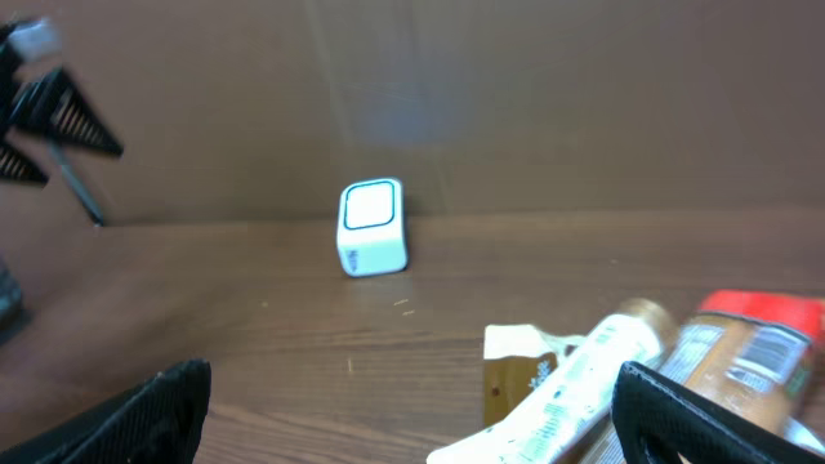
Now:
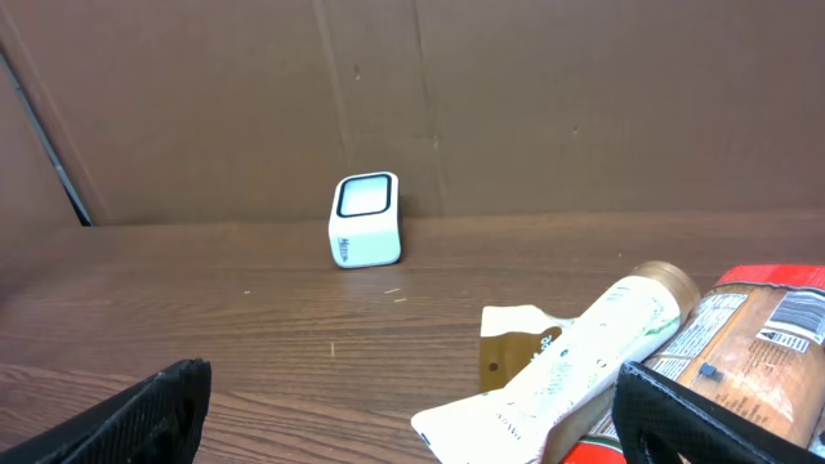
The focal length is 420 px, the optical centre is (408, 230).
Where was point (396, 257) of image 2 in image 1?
[402, 265]
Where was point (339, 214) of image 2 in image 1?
[346, 226]
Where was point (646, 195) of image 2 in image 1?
[641, 194]
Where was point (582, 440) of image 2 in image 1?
out of view
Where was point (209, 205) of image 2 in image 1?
[216, 205]
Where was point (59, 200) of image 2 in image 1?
[69, 201]
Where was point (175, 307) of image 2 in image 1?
[199, 321]
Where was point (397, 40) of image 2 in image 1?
[393, 47]
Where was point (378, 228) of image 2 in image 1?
[384, 238]
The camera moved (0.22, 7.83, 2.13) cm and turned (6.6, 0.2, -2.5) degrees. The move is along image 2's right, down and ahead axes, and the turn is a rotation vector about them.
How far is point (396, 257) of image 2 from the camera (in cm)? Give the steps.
Same point in image 1: (402, 265)
Lens distortion: small
Corrected for the turn = (402, 265) rotated by (-6.6, -0.2, 2.5) degrees = (398, 314)
Disparity in y = 314 - 257 = 57 px
Pixels from centre = 314 - 230 = 84 px
Depth = (focal length * move down - pixels from centre * move ahead) / disparity = (420 * 7.83 - 84 * 2.13) / 57 = (3288.6 - 178.92) / 57 = 3109.68 / 57 = 54.6 cm
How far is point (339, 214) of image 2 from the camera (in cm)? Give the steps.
Same point in image 1: (346, 226)
Lens distortion: small
Corrected for the turn = (346, 226) rotated by (-6.6, -0.2, 2.5) degrees = (343, 272)
Disparity in y = 272 - 214 = 58 px
Pixels from centre = 272 - 230 = 42 px
Depth = (focal length * move down - pixels from centre * move ahead) / disparity = (420 * 7.83 - 42 * 2.13) / 58 = (3288.6 - 89.46) / 58 = 3199.14 / 58 = 55.2 cm
